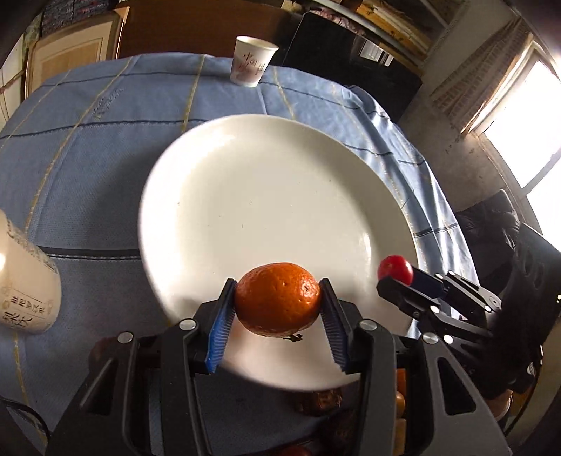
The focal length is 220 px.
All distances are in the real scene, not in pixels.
The distance from pixel x=267, y=241 to pixel x=167, y=152 is one hundred seven millimetres.
Pixel x=285, y=399 lies at roughly one hundred twenty-three millimetres from the camera.
The camera sees pixel x=167, y=152 at a depth of one hundred forty millimetres.
